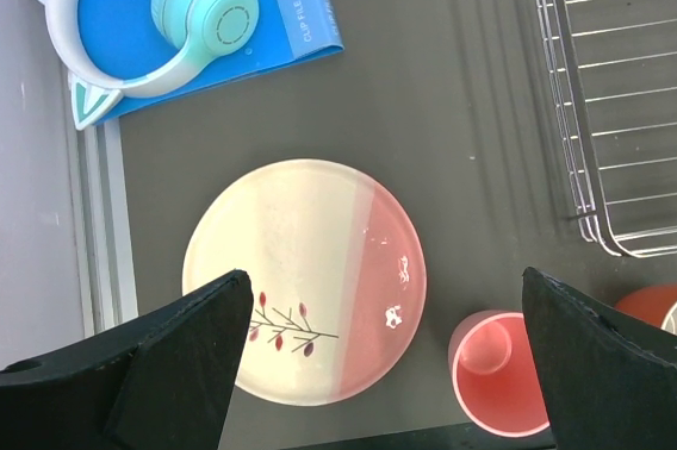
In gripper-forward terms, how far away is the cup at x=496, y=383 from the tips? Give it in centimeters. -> ~5.8 cm
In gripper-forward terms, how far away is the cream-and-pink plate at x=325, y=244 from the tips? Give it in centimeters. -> ~16.4 cm
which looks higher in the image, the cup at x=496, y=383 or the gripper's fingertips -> The gripper's fingertips
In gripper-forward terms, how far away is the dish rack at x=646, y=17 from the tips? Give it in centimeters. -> ~33.4 cm
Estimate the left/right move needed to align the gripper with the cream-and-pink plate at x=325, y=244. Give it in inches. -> 2.0 in to the left
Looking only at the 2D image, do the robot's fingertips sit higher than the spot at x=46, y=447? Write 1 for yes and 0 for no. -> 1
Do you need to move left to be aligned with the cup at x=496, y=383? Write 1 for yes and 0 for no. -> 0
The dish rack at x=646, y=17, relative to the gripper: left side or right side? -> Right
